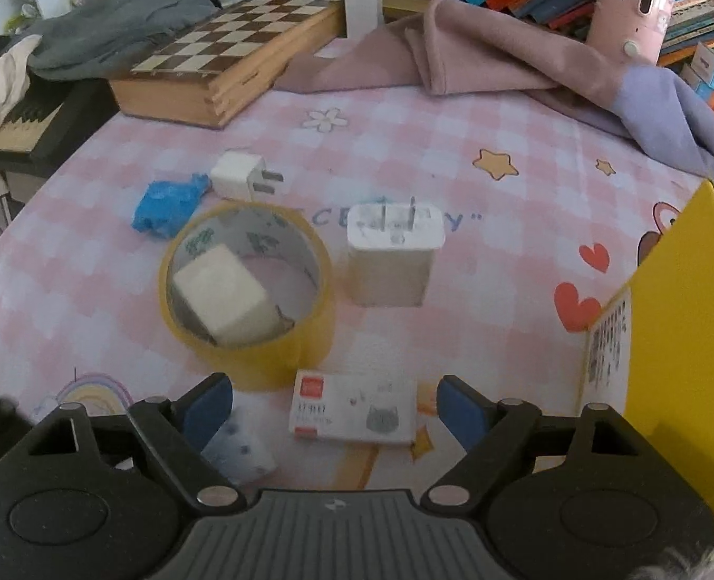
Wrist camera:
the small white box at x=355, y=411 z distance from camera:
177 millimetres
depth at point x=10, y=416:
112 millimetres
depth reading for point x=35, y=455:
54 millimetres
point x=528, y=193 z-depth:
262 millimetres
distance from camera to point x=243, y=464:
160 millimetres
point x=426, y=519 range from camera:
49 millimetres
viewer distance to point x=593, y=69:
273 millimetres
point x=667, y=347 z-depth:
112 millimetres
